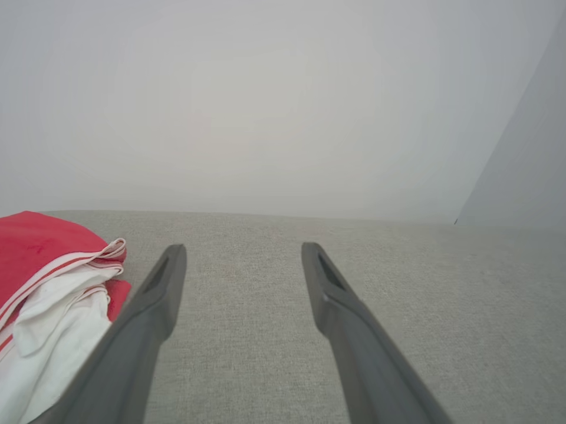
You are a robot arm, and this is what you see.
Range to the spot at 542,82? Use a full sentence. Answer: Looking through the camera, the spot at 542,82 is about 66.0 centimeters away.
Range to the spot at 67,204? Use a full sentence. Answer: Looking through the camera, the spot at 67,204 is about 53.6 centimeters away.
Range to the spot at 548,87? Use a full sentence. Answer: Looking through the camera, the spot at 548,87 is about 66.8 centimeters away.
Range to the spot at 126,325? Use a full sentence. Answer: Looking through the camera, the spot at 126,325 is about 6.7 centimeters away.
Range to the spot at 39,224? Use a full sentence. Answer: Looking through the camera, the spot at 39,224 is about 24.0 centimeters away.
